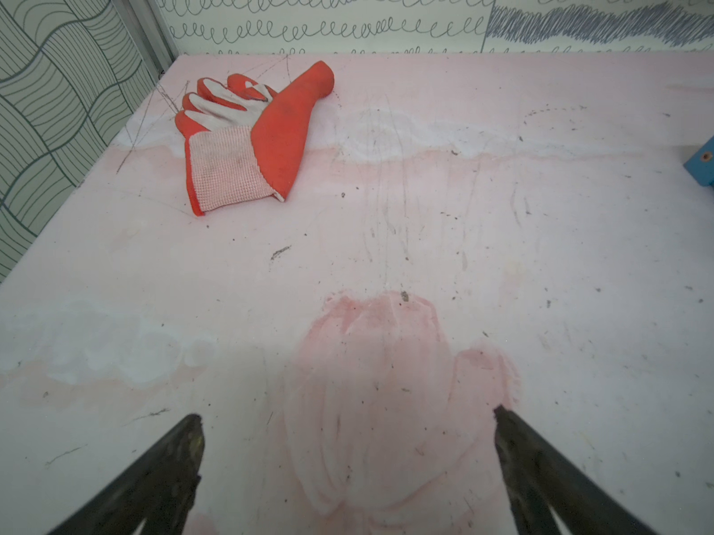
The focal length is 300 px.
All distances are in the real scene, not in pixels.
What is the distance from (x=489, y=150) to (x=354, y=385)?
0.641 ft

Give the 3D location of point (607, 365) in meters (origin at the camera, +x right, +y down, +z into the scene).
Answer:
(0.121, 0.044, 0.150)

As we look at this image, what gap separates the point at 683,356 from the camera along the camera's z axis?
15.1 centimetres

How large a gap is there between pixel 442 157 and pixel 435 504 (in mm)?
203

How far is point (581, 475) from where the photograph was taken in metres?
0.071

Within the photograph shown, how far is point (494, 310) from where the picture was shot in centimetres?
16.6

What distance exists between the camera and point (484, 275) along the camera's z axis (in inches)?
6.99

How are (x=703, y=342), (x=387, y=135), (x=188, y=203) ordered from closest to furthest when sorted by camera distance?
(x=703, y=342) < (x=188, y=203) < (x=387, y=135)

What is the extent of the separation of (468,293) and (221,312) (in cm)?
14.1

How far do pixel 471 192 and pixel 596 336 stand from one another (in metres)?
0.107

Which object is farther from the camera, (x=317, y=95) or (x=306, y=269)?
(x=317, y=95)

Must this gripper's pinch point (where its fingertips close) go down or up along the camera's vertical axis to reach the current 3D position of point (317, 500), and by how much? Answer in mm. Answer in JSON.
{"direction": "down", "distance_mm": 41}

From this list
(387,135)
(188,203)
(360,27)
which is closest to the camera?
(188,203)

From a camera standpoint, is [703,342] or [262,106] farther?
[262,106]

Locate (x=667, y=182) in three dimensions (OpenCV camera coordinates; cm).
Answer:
(21.4, -5.5, 21.1)

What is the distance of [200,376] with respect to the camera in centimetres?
15.2

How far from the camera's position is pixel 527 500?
0.085m

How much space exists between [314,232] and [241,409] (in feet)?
0.343

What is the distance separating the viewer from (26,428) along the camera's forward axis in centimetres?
14.2

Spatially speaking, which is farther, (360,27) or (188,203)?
(360,27)

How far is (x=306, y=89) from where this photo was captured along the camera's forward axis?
0.241 m

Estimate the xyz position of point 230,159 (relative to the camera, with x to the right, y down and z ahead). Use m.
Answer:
(-0.091, -0.072, 0.211)

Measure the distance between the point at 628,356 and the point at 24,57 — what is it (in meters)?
0.460

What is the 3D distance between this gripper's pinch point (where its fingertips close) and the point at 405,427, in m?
0.052

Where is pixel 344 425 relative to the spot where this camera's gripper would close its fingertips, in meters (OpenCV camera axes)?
(-0.004, 0.020, 0.043)

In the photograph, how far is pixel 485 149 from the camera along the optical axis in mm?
235

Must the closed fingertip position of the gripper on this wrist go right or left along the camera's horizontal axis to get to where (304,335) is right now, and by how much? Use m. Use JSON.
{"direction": "left", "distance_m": 0.027}
